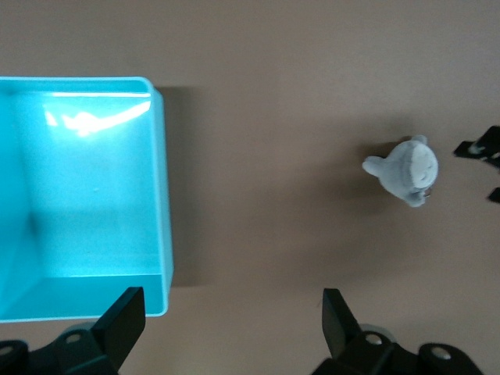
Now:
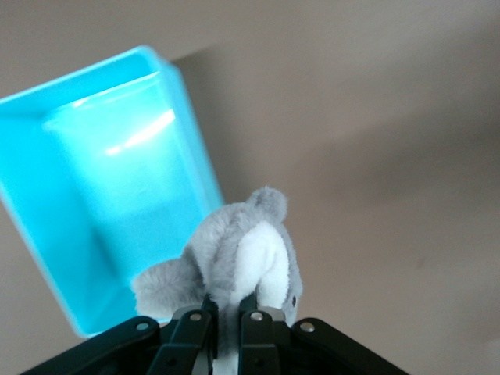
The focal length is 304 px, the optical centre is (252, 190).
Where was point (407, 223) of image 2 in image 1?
[315, 267]
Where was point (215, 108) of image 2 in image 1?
[184, 137]
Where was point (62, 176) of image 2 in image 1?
[13, 157]
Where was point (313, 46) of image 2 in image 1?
[277, 112]
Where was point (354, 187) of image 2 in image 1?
[282, 229]
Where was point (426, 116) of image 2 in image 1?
[346, 187]
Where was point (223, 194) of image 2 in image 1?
[171, 210]
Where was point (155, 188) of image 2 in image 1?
[108, 190]
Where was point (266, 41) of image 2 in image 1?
[242, 97]
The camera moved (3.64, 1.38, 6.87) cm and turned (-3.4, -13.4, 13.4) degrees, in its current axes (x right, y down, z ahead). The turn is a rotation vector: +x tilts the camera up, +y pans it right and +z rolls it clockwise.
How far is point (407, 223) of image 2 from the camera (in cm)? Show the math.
Same point in image 1: (315, 267)
Lens distortion: small
Corrected for the turn = (315, 267) rotated by (3.4, 13.4, -13.4) degrees = (408, 227)
Parallax in y = 227 − 223 = 4 px, too small to triangulate
Depth ≈ 44.2 cm
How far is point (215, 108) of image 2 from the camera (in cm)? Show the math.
Same point in image 1: (184, 137)
Lens distortion: small
Corrected for the turn = (184, 137) rotated by (3.4, 13.4, -13.4) degrees = (243, 129)
Parallax in x = 243 − 215 = 28 px
Pixels from centre = 243 − 252 = -9 px
Depth = (focal length × move right − pixels from centre × move ahead) ÷ parallax = (304 × 3.64 − (-9) × 6.87) ÷ 28 = (1106.56 − (-61.83)) ÷ 28 = 1168.39 ÷ 28 = 41.7 cm
